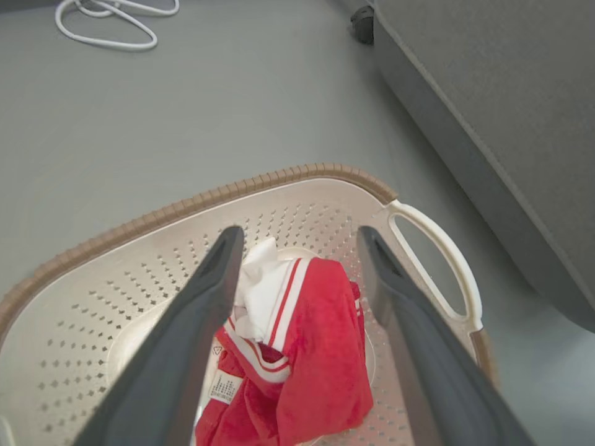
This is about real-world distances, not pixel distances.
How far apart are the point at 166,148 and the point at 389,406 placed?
0.386 metres

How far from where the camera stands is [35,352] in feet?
0.618

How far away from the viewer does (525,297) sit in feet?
1.359

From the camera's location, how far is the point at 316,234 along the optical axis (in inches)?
12.31

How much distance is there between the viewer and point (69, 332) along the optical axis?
219mm

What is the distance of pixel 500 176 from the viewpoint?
1.094 feet

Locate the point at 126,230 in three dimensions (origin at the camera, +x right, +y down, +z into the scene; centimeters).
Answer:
(-10.6, 0.4, 19.2)

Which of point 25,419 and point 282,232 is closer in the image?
point 25,419

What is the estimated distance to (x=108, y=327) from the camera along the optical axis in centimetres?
26.3

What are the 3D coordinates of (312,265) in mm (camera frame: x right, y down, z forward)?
(13, 38, 271)

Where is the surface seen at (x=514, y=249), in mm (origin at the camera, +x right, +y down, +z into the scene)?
(273, 33, 365)

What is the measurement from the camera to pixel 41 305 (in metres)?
0.182

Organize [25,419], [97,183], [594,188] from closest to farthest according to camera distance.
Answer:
[25,419] < [594,188] < [97,183]

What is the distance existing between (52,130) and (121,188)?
0.390ft

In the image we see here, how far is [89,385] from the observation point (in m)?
0.248

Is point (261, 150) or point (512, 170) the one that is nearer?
point (512, 170)

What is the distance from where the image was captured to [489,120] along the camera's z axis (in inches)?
12.64

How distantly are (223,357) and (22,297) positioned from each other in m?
0.167

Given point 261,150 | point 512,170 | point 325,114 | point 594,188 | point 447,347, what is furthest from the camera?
point 325,114

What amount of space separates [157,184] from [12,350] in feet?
0.787

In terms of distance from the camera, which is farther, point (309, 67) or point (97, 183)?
point (309, 67)

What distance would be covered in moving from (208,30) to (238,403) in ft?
1.772

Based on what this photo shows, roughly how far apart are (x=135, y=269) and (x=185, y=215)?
0.199 feet
